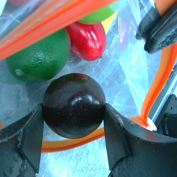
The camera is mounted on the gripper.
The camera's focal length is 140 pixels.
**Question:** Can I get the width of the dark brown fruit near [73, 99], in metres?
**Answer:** 0.059 m

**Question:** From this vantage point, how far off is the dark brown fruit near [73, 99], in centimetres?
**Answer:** 12.4 cm

